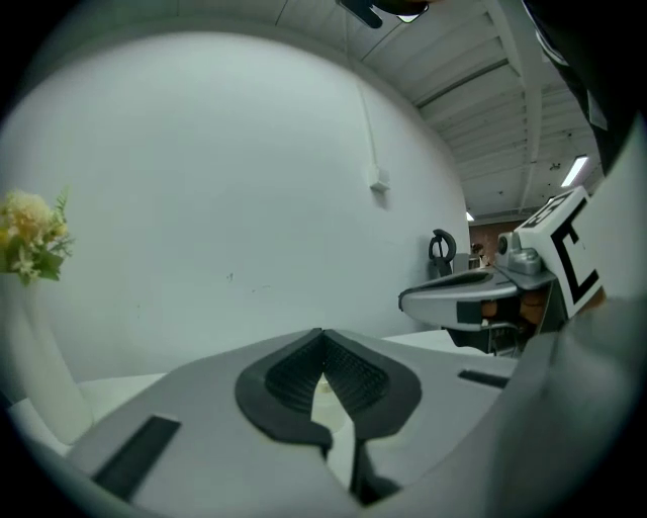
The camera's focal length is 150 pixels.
[request] please estimate depth for pixel [433, 163]
[reply] 104.6 centimeters
[request] I'd like the distance from the camera to pixel [248, 275].
[reply] 35.3 centimeters
[request] Which is nearest the camera out of pixel [338, 180] and pixel [282, 252]?
[reply] Pixel [282, 252]
[request] So is pixel [455, 196] further from the camera than 85 centimeters, would you say? (yes/no)
[reply] Yes
[request] I'd like to know the distance between pixel [433, 163] and pixel [339, 280].
[reply] 139.5 centimeters
[request] what is distance of pixel [332, 186] to the camera
[reply] 49.5 centimeters
[request] Estimate how far from the lens pixel [339, 280] is.
[reply] 48.3 centimeters
[request] How much is the distance from pixel [248, 275] to pixel [282, 252]?
[reply] 10.7 centimeters
